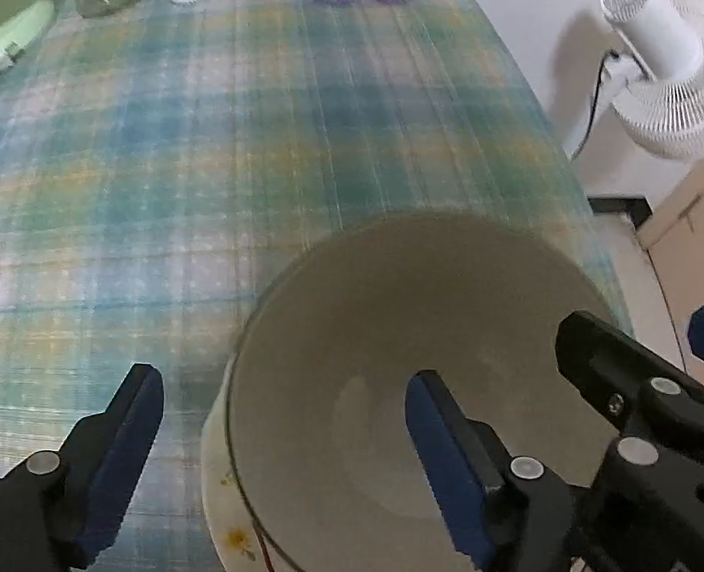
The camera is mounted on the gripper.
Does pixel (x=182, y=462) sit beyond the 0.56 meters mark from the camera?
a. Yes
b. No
b.

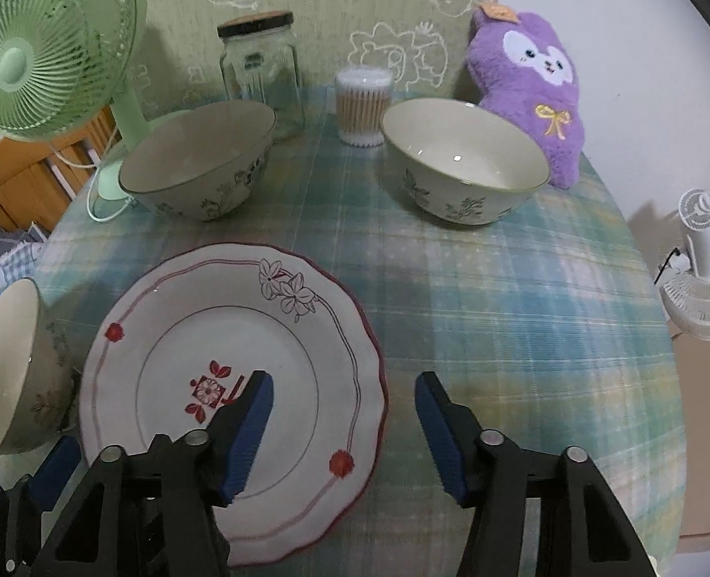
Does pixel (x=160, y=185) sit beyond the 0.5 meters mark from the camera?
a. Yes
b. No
b.

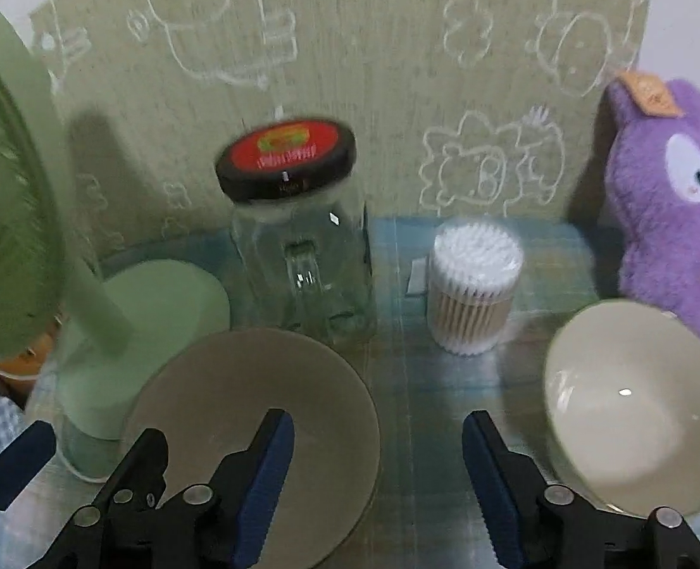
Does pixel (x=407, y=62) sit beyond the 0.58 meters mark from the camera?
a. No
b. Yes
a.

